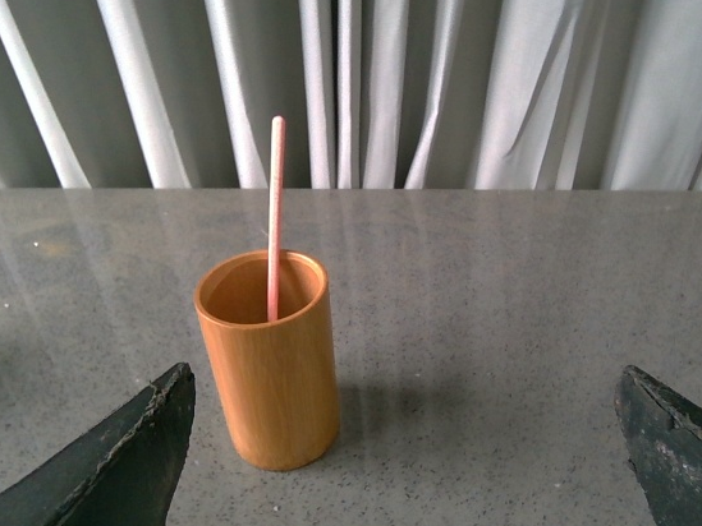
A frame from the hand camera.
**Question:** What's the as-the-crow-flies distance from the chopstick at (275, 215) to pixel (105, 367) in cm? Roughly is fine. Reply in plain English.
**Answer:** Straight line: 23 centimetres.

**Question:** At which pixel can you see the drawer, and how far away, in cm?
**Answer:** I can't spot any drawer.

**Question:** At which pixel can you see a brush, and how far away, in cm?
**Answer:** This image doesn't seem to have a brush in it.

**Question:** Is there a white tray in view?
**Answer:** no

